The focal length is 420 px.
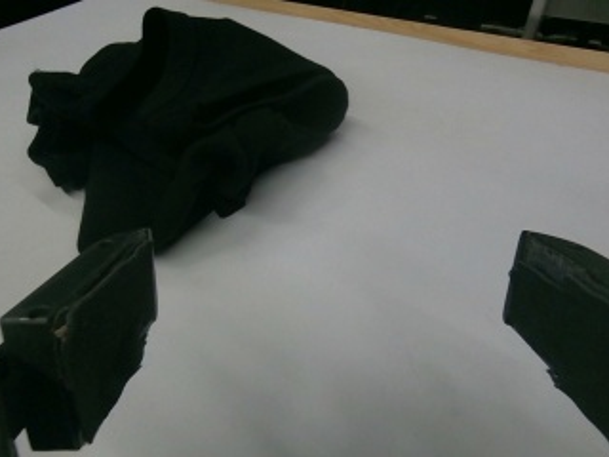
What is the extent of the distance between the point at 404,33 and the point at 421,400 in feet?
1.418

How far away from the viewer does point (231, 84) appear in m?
0.229

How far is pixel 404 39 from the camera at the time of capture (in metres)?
0.412

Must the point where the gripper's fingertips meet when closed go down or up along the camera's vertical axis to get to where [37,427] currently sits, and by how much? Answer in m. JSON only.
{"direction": "down", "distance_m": 0.025}

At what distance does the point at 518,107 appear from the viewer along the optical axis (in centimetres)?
30.7

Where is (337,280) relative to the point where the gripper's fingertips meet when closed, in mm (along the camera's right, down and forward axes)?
(11, 19, 88)

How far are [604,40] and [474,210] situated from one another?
1895mm

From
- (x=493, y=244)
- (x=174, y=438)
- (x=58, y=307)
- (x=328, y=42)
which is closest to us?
(x=58, y=307)

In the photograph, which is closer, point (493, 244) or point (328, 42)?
point (493, 244)

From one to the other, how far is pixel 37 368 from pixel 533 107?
33.9 cm

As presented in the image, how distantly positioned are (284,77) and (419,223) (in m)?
0.114

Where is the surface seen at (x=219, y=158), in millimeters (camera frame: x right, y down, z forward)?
(-42, -34, 203)

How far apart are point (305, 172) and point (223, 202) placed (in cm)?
5.9

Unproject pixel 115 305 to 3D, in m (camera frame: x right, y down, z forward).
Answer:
(-0.034, 0.014, 0.073)

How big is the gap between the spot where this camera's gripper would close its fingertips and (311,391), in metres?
0.077

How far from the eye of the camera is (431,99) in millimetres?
320

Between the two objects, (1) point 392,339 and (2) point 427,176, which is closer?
(1) point 392,339

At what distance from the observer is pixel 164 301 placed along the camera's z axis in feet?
0.643

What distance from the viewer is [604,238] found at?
0.697 ft

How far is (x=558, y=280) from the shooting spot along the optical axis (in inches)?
3.13

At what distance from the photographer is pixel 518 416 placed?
0.504 feet

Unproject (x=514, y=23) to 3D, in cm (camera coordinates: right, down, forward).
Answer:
(78.7, -76.8, 157.1)

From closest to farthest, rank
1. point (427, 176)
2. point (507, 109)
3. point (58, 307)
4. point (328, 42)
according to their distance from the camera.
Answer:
point (58, 307), point (427, 176), point (507, 109), point (328, 42)

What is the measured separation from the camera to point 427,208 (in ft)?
0.768

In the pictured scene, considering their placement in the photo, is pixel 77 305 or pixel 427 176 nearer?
pixel 77 305

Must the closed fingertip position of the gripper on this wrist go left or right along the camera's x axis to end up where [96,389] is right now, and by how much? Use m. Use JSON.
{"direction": "left", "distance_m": 0.039}

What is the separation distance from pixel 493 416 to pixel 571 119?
23.1cm
